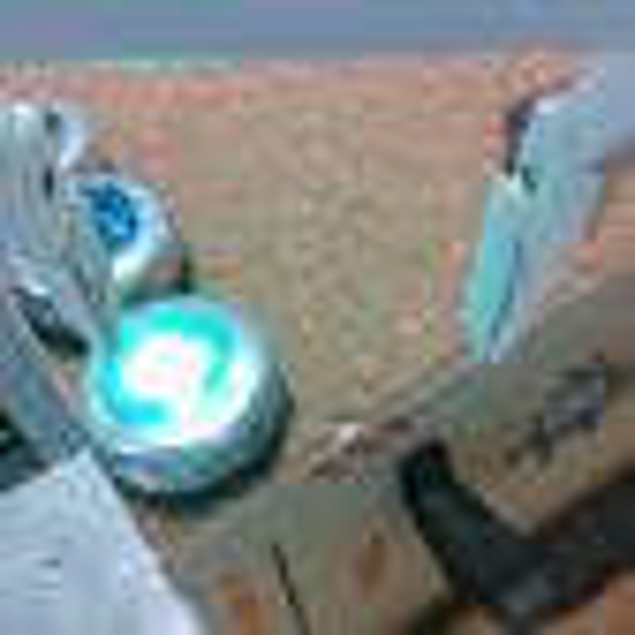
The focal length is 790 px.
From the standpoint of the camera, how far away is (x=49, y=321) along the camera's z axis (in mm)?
308

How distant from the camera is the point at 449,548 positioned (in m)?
0.322

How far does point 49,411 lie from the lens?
61.72 inches

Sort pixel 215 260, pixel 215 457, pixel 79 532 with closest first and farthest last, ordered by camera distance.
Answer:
pixel 215 457 → pixel 215 260 → pixel 79 532

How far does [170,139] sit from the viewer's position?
1.336ft

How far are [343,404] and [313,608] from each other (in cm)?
13.7

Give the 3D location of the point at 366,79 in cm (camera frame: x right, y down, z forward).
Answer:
(2.2, -12.7, 42.1)

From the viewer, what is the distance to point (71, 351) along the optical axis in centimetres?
32.1

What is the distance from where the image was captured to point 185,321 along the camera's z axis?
0.899 ft

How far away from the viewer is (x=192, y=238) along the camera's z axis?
1.180 feet

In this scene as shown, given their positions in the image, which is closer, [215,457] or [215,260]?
[215,457]

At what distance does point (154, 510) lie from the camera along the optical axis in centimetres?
27.5

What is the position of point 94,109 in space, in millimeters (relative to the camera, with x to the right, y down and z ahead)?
(-124, -113, 432)

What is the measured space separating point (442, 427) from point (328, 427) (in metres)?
0.062

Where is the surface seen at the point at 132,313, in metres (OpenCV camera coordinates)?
(-0.068, -0.002, 0.280)

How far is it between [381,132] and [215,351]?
0.175 meters

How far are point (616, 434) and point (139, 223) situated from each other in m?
0.305

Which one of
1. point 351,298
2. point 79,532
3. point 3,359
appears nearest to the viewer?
point 351,298

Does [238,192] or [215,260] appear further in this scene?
[238,192]

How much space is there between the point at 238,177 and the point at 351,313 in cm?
10.5

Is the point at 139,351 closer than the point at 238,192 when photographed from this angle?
Yes

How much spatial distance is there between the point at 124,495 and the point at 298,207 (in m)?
0.152

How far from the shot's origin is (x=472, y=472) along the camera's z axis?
381 millimetres
